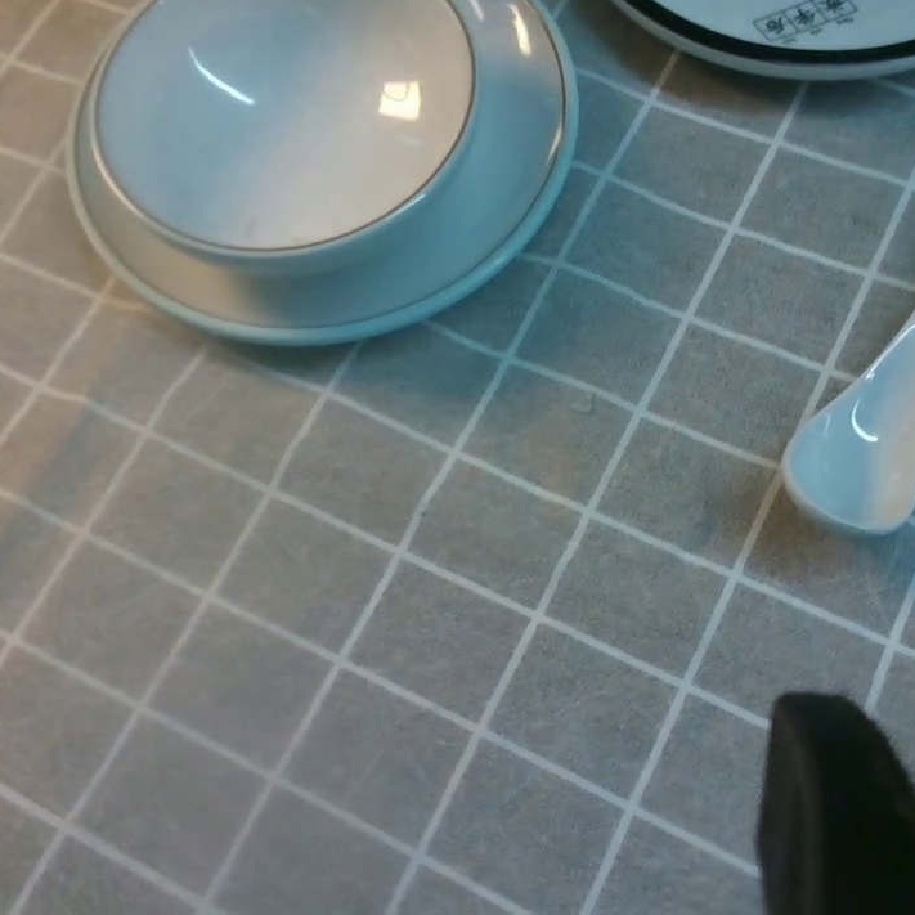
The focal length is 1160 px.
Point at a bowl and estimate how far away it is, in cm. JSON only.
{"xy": [321, 140], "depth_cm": 37.5}
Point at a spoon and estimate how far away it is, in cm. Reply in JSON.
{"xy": [852, 460], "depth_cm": 34.8}
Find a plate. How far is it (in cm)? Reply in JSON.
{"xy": [807, 35], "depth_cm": 42.4}
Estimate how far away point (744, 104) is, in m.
0.424
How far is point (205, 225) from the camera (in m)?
0.369
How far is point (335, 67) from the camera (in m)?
0.385
